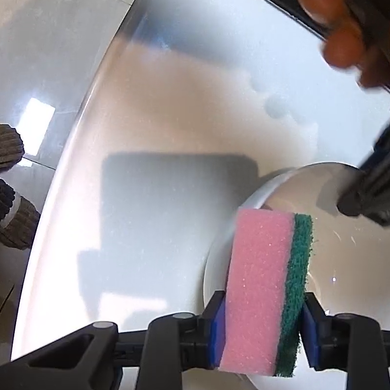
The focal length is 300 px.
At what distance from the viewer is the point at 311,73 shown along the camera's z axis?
9.86 inches

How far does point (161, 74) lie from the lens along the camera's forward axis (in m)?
0.207

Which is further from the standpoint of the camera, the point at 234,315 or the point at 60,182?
the point at 60,182

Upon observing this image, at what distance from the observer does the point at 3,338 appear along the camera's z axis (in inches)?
29.28

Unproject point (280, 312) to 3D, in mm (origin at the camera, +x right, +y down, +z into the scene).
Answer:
(33, 47, 123)

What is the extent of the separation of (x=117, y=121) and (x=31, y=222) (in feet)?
2.291

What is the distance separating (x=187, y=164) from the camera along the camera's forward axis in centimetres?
20.9

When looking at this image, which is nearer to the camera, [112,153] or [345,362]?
[345,362]

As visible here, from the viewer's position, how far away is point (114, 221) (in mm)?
190

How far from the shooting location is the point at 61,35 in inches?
34.93

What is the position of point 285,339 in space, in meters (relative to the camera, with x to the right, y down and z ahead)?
(0.035, 0.058, 0.120)

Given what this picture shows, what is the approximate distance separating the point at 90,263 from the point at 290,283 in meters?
0.115

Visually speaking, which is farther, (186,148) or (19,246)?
(19,246)

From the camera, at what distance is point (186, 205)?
0.677 feet

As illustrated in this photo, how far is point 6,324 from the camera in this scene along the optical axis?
2.470 feet

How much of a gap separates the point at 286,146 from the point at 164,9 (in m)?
0.136

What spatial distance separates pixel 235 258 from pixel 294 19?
0.728ft
